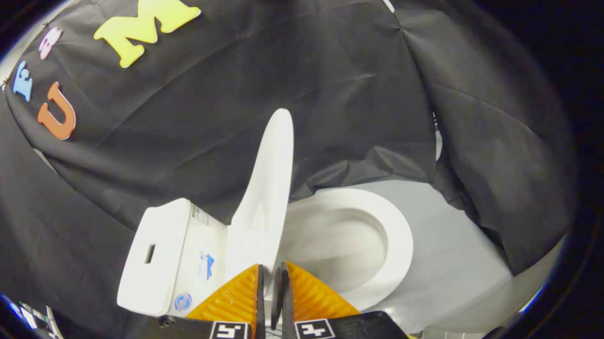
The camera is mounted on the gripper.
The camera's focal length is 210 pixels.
Prompt: Could you tell me how far apart the surface at [346, 78] and the boxy white tank near [156, 258] really are?
[A] 968 mm
[B] 1941 mm
Response: A

Prompt: What distance separates the surface at [203, 175] from the camera?
[A] 999 mm
[B] 4466 mm
[C] 2112 mm
[D] 9442 mm
Response: A

Prompt: Is the boxy white tank near [156, 258] nearer than 600 mm to the camera or not?
[A] No
[B] Yes
Response: B

Prompt: Give the 3D distance separating the surface at [142, 212] and the surface at [421, 202].
[A] 3010 mm
[B] 5622 mm
[C] 1612 mm
[D] 10498 mm
Response: C

Prompt: In terms of distance to the camera, which is greater: the surface at [142, 212] or the surface at [119, 161]?
[A] the surface at [142, 212]
[B] the surface at [119, 161]
Response: A

Prompt: Work out how far the surface at [427, 119] is from the camera's viewpoint.
[A] 821 mm
[B] 228 mm
[C] 1559 mm
[D] 432 mm
Response: A

Prompt: ok so the surface at [362, 143] and the surface at [421, 202], which one is further away from the camera in this shot
[A] the surface at [421, 202]
[B] the surface at [362, 143]
Response: B

